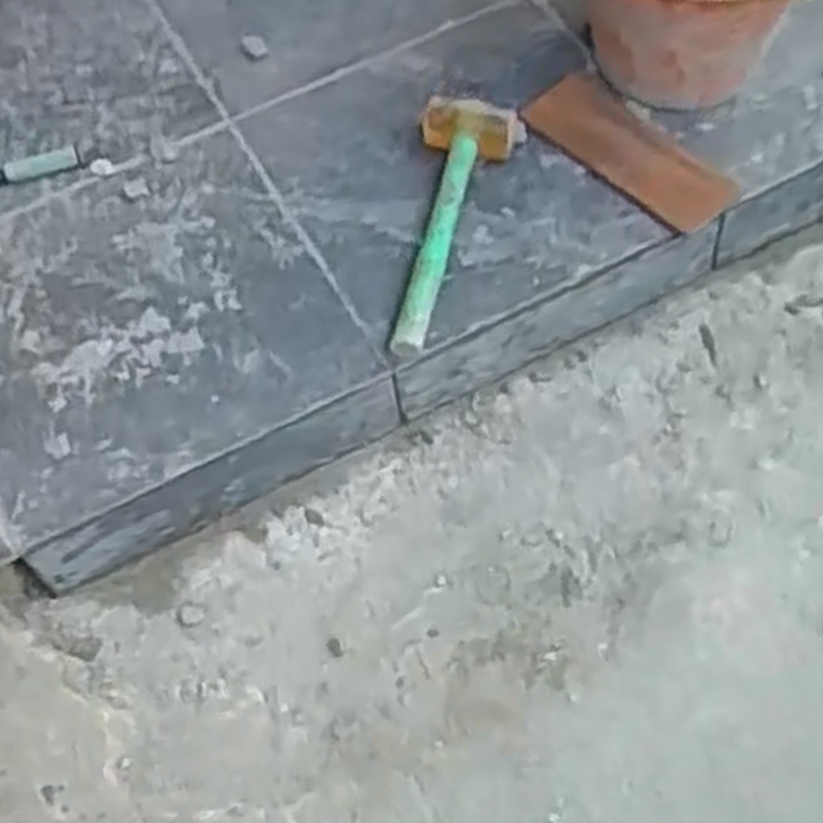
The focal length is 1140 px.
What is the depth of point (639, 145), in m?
1.258
